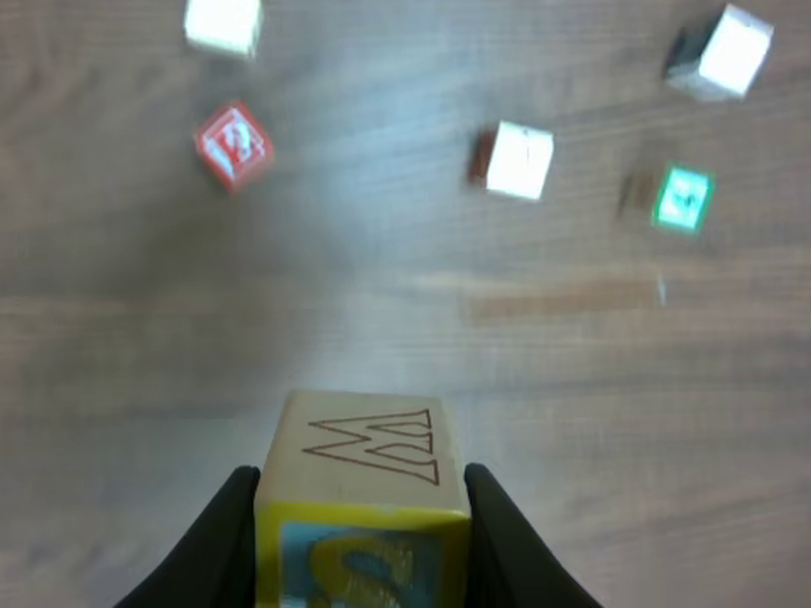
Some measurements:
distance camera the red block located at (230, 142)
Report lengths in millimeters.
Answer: It's about 270 mm away.
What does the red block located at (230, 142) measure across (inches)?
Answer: About 1.3 in.
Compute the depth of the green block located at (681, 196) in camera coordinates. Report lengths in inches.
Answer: Roughly 11.6 in.
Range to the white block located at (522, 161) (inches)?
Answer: It's about 11.2 in away.
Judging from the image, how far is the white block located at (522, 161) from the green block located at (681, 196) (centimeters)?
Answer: About 9.2 cm apart.
